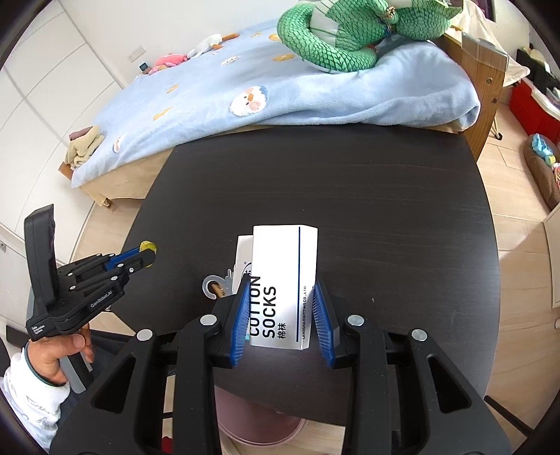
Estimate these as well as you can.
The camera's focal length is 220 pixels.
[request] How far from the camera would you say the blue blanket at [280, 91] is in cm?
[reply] 32.7 cm
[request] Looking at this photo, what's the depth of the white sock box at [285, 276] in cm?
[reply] 10.5 cm
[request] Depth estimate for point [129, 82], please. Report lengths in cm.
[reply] 139.0 cm
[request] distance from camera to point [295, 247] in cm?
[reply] 10.8 cm
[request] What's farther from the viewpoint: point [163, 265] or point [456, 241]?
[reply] point [163, 265]
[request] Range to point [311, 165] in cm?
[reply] 28.5 cm
